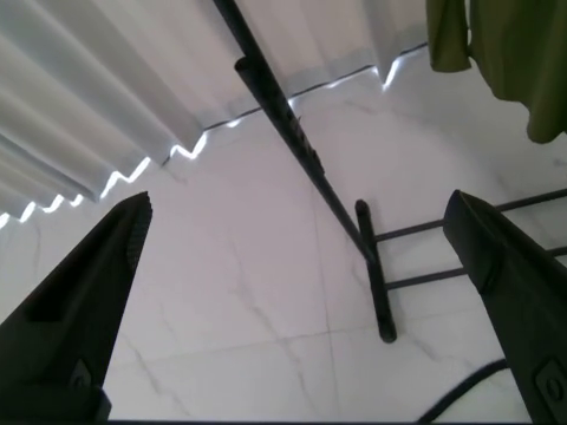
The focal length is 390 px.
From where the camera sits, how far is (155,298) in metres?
1.31

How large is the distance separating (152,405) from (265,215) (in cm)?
68.0

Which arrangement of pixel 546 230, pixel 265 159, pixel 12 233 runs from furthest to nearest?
pixel 12 233
pixel 265 159
pixel 546 230

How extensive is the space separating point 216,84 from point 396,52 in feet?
2.09

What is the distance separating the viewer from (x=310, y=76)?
4.655 ft

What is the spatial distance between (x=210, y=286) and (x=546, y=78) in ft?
3.38

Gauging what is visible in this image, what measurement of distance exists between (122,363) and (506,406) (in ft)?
3.58

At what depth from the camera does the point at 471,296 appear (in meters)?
0.93

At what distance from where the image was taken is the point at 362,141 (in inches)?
50.42

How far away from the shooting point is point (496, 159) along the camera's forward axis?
1.07 meters

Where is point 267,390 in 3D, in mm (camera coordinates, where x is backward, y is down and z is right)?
(-1019, 477, -43)

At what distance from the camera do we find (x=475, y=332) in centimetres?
89.9

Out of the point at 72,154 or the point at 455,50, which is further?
the point at 72,154

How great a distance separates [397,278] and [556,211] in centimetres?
40.9

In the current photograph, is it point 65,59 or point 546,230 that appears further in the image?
point 65,59

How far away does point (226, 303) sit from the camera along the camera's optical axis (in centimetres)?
119.5

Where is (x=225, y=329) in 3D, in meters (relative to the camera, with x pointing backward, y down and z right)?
(-1.153, 0.357, -0.178)

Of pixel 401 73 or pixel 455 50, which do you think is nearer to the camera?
pixel 455 50

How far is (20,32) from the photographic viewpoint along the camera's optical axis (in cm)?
106.6

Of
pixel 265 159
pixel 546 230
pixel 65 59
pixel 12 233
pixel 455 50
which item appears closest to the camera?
pixel 455 50

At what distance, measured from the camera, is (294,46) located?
1.30 meters

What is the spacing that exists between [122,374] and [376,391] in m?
0.81

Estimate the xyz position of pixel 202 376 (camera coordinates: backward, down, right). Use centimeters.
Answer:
(-110.8, 48.1, -23.8)
